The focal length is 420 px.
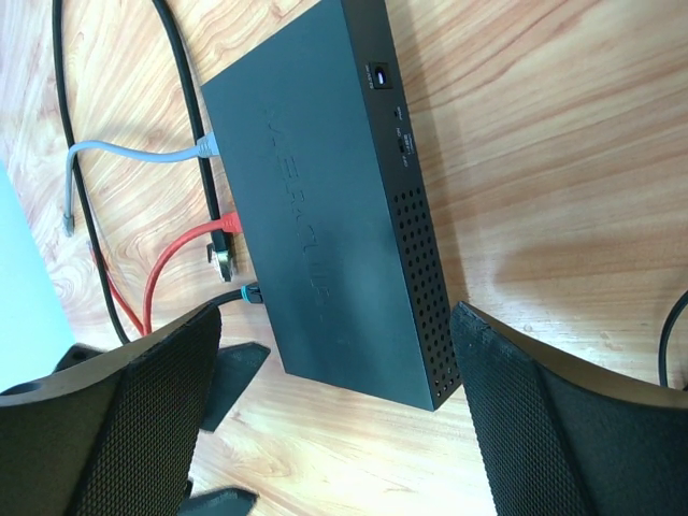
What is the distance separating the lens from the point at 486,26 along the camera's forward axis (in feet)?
0.43

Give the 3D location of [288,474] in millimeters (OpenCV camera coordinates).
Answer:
(-40, 174, 329)

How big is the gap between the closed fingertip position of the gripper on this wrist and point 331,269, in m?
0.03

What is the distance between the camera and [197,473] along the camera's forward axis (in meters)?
0.50

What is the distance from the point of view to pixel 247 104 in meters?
0.18

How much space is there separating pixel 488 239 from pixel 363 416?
0.448ft

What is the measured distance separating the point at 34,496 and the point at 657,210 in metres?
0.15

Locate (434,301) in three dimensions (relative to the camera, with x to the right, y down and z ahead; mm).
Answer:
(38, 18, 164)

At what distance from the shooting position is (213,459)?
17.50 inches

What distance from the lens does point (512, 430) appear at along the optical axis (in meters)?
0.10

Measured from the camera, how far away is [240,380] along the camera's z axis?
0.24 meters

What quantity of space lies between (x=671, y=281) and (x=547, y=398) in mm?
68

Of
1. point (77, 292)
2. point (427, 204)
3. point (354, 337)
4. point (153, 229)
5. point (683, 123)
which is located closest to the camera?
point (683, 123)

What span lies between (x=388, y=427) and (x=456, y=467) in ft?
0.13

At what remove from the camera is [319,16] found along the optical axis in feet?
0.47

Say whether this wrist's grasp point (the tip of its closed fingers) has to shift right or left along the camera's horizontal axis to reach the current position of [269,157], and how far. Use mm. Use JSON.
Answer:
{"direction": "left", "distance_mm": 30}

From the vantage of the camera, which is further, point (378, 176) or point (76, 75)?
point (76, 75)

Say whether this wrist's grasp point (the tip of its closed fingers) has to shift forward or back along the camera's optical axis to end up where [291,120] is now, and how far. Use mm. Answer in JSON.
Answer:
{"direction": "forward", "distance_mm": 20}

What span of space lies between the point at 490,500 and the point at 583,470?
14.6 centimetres

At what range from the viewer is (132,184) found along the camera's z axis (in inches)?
14.55

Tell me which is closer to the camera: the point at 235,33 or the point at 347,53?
the point at 347,53

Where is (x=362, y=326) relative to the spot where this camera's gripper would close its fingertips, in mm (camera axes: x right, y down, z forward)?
(11, 10, 28)

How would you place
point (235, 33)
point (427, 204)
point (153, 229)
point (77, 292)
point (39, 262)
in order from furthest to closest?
point (39, 262), point (77, 292), point (153, 229), point (235, 33), point (427, 204)

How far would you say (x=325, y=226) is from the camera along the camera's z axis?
0.572 feet

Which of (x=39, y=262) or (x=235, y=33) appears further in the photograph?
(x=39, y=262)

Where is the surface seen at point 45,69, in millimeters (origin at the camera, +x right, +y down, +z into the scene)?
(-312, -198, 437)

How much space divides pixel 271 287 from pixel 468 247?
0.342ft
